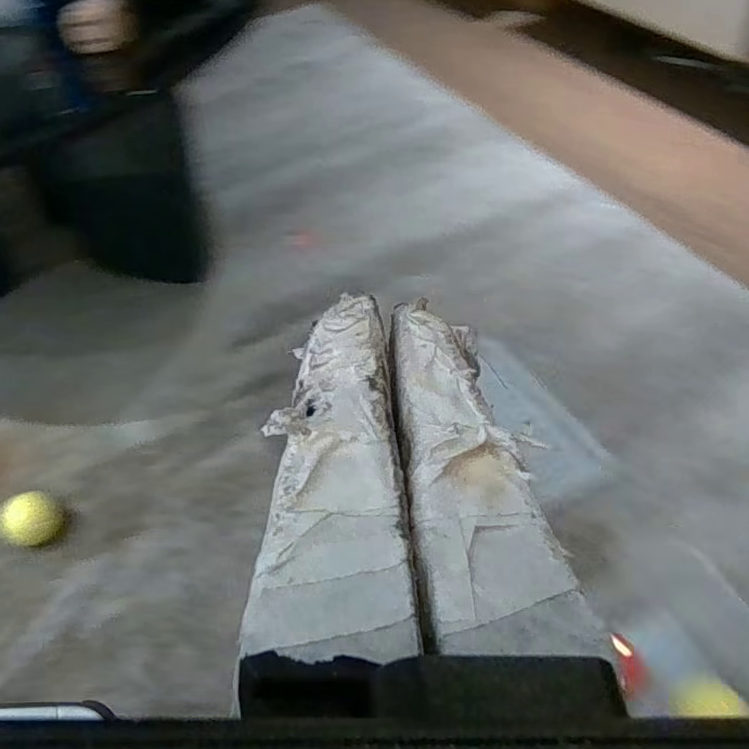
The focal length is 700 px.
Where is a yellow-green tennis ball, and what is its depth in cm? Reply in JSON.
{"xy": [30, 518], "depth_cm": 85.4}
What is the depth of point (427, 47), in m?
1.794
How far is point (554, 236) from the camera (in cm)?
118.8
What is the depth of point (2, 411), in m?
1.060
